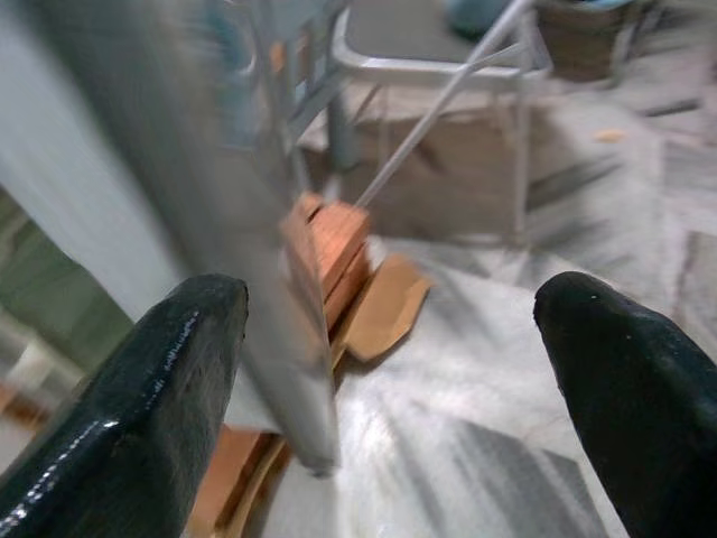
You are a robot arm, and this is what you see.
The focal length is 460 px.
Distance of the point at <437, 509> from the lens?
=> 28.5 inches
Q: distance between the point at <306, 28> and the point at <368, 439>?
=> 29.0 inches
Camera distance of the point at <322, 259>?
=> 31.4 inches
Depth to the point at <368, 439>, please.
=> 31.1 inches
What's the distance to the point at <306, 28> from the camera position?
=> 31.9 inches
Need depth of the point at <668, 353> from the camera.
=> 2.6 inches
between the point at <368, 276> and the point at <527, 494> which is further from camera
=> The point at <368, 276>
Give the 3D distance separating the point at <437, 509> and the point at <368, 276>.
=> 17.5 inches
